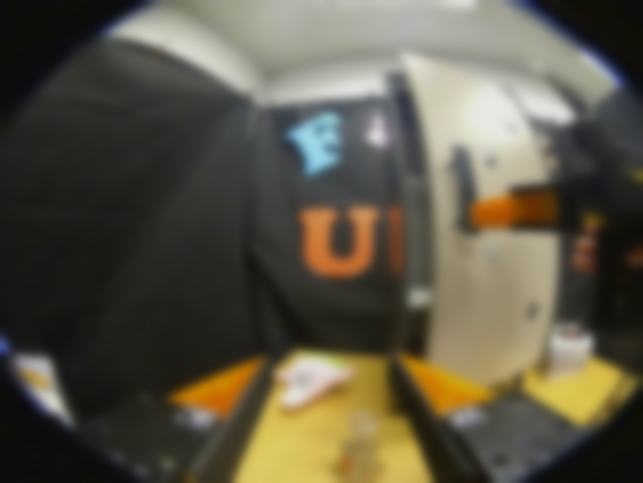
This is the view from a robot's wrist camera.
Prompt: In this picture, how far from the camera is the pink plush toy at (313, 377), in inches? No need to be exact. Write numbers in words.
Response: nineteen inches

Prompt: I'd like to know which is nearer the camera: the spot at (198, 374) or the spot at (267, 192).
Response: the spot at (198, 374)

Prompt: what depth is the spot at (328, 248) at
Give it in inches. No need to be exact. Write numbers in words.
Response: thirty-five inches

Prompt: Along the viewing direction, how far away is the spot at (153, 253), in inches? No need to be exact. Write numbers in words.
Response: twenty-four inches

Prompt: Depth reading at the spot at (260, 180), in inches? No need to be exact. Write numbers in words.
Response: thirty-eight inches

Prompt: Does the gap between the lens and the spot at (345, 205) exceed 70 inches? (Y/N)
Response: N

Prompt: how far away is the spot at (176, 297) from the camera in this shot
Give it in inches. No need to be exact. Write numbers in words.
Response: twenty-six inches

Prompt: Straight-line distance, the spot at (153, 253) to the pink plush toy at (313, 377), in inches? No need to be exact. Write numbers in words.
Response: twenty-five inches

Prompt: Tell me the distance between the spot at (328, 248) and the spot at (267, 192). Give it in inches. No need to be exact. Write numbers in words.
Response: fourteen inches

